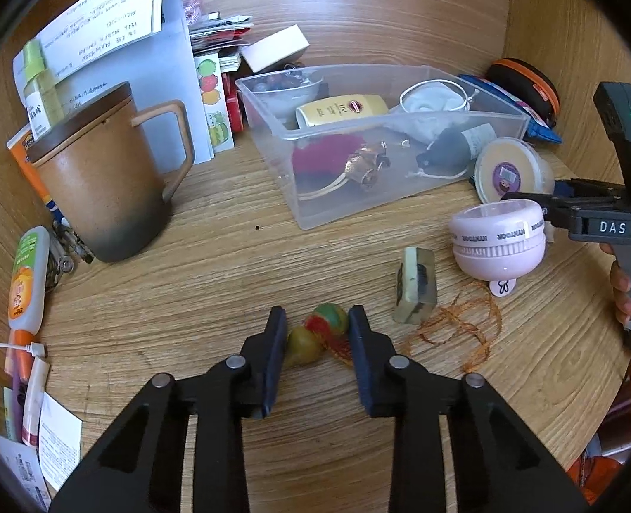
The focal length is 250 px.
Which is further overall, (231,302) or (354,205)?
(354,205)

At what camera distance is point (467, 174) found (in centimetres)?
20.0

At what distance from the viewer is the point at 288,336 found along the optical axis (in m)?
0.124

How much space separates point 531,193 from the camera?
0.130 m

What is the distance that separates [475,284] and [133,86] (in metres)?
0.325

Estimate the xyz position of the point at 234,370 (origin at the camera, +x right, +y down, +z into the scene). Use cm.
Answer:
(-2.6, 3.7, 7.3)

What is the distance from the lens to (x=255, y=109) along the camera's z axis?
0.449 feet

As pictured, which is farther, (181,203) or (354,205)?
(181,203)

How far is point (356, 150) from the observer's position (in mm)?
130

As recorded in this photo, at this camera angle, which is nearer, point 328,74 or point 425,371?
point 425,371

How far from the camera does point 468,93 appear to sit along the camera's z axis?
0.214 metres

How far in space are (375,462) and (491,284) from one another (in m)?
0.122

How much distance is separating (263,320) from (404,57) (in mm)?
431

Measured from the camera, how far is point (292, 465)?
85 millimetres

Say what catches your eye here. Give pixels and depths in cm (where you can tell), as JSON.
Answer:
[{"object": "small translucent block", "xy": [416, 291], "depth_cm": 11.2}, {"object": "brown lidded mug", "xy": [100, 174]}, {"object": "small gourd-shaped trinket", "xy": [319, 335], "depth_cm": 11.2}]

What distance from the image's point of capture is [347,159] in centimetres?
13.4

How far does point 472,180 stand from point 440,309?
14.7 centimetres

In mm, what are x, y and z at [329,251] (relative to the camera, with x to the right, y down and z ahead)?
(9, -3, 159)
